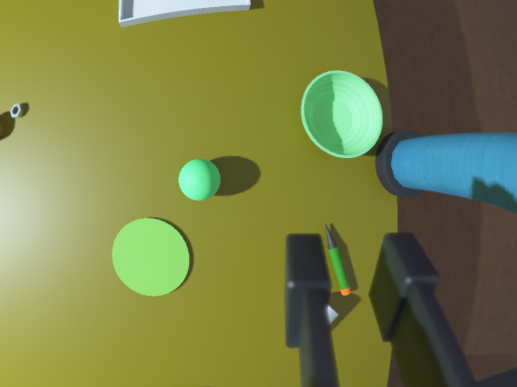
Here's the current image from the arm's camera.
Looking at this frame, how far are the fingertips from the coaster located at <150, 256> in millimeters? about 277mm
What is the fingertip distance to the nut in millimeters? about 403mm
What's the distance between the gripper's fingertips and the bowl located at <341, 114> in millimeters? about 293mm
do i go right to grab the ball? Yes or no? no
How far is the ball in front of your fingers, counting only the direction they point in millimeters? about 187mm
